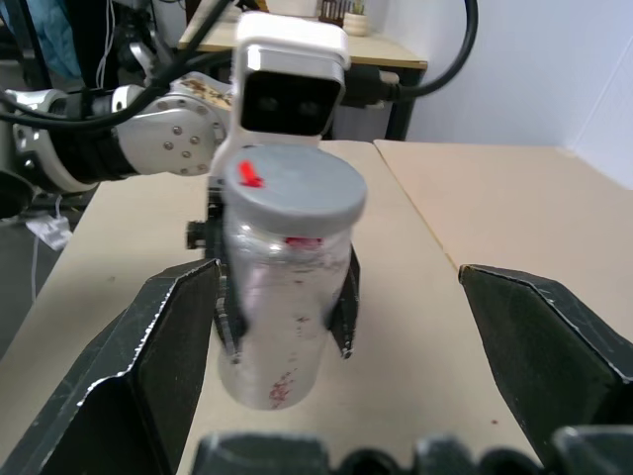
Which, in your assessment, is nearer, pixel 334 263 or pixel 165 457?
pixel 165 457

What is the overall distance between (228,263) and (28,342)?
23.3 cm

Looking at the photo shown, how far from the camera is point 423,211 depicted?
1.646 feet

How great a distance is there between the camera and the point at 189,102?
0.733 feet

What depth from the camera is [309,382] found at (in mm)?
185

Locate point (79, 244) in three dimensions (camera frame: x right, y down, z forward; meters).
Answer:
(-0.223, 0.005, 0.371)

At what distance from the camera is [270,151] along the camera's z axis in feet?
0.499

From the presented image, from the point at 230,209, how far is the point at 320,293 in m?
0.044

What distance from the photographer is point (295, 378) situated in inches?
6.81

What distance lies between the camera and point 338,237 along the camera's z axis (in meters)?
0.129

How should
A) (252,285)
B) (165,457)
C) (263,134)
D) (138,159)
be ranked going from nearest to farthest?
(165,457), (252,285), (263,134), (138,159)

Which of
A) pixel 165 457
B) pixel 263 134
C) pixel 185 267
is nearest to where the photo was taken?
pixel 165 457

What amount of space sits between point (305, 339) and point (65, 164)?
199 millimetres

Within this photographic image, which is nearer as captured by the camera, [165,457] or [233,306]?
[165,457]

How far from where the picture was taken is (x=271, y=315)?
14.3 centimetres

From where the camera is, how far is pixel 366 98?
19.0 cm

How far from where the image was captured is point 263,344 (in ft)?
0.504

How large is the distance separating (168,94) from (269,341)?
0.506ft

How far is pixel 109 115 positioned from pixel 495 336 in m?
0.217

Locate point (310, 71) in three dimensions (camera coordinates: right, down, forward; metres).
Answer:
(-0.001, -0.065, 0.151)

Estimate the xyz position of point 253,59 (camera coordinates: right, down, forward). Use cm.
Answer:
(-2.2, -6.8, 14.7)

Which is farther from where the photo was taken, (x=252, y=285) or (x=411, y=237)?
(x=411, y=237)

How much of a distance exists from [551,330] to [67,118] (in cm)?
25.3
